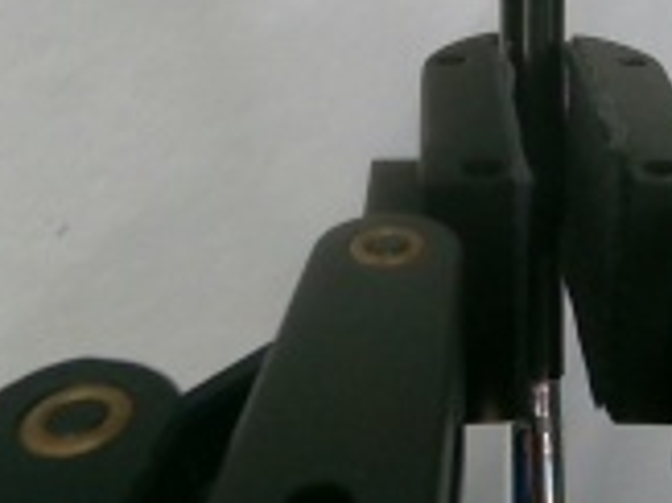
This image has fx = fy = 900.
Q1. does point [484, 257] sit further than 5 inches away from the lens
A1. No

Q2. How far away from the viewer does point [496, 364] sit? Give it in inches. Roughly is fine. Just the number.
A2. 3

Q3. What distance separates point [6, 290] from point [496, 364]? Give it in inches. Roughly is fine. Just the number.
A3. 4

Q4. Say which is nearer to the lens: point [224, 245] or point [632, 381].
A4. point [632, 381]

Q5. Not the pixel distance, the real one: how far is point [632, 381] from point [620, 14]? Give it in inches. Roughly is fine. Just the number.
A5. 4

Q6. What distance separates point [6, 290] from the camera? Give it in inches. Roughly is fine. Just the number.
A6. 6

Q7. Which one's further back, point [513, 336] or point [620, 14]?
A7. point [620, 14]

